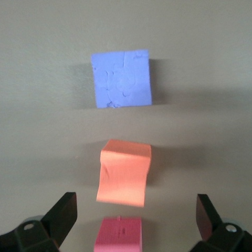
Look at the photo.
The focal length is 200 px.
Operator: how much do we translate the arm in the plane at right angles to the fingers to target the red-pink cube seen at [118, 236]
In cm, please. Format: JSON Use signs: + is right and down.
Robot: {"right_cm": -3.3, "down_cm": 9.7}
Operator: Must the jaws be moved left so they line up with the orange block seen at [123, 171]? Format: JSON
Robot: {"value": true}
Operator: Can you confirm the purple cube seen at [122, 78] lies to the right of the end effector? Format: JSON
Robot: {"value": false}
